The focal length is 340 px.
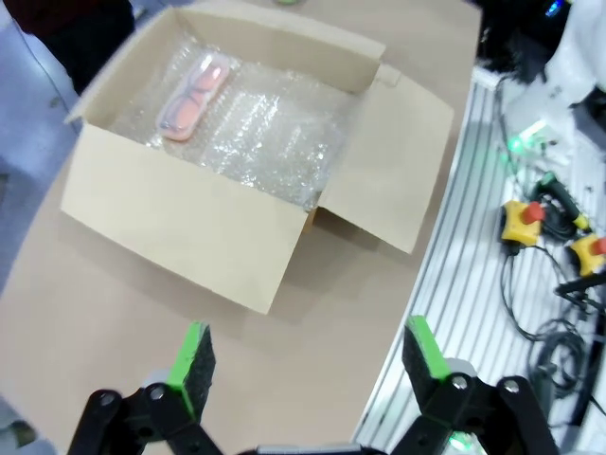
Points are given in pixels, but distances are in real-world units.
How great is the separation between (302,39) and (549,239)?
2.190 feet

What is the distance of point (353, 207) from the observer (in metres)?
0.375

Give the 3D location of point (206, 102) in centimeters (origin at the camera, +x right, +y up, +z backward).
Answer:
(-14.9, 20.3, -49.8)

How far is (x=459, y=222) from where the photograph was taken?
644 mm

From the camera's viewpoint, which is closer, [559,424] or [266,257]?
[266,257]

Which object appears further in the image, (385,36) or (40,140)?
(40,140)

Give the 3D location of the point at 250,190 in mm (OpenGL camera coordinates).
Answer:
(-57, 47, -373)

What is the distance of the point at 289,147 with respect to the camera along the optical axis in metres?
0.493

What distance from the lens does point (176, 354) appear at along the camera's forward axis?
41.0 centimetres

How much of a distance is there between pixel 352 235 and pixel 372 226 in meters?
0.093

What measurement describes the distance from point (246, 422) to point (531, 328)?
1.919 ft

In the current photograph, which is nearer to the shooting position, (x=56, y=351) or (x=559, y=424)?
(x=56, y=351)

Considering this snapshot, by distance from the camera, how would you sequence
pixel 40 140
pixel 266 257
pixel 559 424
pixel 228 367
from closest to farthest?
pixel 266 257 → pixel 228 367 → pixel 559 424 → pixel 40 140

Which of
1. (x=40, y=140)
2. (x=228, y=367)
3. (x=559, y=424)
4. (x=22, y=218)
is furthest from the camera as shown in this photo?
(x=40, y=140)

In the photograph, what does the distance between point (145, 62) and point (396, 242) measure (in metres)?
0.470

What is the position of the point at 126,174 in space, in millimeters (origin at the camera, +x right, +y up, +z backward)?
(-221, 72, -388)

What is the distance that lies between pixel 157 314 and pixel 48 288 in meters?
0.194

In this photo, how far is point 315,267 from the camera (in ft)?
1.485

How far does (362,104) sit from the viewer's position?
1.395ft

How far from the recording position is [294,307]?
43.7 cm

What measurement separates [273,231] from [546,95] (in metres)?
0.668

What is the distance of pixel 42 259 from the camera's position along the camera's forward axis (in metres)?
0.429

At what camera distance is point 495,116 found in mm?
730
